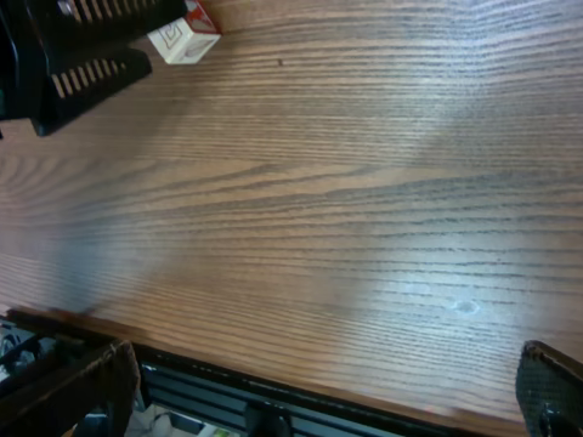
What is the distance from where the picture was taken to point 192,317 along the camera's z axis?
1.268 feet

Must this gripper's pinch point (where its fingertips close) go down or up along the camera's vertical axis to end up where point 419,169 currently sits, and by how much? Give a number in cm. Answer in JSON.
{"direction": "up", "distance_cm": 6.5}

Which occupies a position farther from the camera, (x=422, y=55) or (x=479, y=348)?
(x=479, y=348)

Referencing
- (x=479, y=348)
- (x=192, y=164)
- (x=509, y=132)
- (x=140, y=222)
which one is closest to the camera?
(x=509, y=132)

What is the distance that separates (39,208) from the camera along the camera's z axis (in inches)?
17.29

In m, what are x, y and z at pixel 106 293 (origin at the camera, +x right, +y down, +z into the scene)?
(-0.197, 0.080, 0.438)

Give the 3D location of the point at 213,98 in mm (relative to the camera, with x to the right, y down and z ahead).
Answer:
(-56, -87, 290)

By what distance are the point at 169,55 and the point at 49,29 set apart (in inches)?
4.04

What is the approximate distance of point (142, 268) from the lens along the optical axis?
396 mm

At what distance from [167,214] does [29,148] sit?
17.4 cm

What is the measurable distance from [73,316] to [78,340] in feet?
0.14

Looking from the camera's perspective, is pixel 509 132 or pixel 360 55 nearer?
pixel 509 132

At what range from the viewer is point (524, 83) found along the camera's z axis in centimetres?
19.6

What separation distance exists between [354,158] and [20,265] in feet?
1.48

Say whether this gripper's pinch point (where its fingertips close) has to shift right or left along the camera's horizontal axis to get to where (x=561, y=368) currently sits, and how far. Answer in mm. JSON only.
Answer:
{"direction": "right", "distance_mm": 46}

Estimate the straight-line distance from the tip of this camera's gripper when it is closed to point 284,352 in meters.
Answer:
0.27

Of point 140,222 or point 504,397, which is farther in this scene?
point 140,222

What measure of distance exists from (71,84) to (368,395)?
0.30 meters

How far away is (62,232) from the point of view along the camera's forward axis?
43.6 cm

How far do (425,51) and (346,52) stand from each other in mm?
47

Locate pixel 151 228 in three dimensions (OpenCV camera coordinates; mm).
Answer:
(-126, 9, 369)

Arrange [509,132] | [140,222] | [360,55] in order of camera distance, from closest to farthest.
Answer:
[509,132], [360,55], [140,222]

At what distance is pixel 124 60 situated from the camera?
0.846 feet

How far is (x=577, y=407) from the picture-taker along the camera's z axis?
0.07 metres

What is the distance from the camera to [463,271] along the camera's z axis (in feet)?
0.81

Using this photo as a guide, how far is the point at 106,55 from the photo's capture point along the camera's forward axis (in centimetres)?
19.0

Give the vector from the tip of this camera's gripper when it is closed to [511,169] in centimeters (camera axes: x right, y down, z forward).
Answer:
(11.7, -6.2, 11.8)
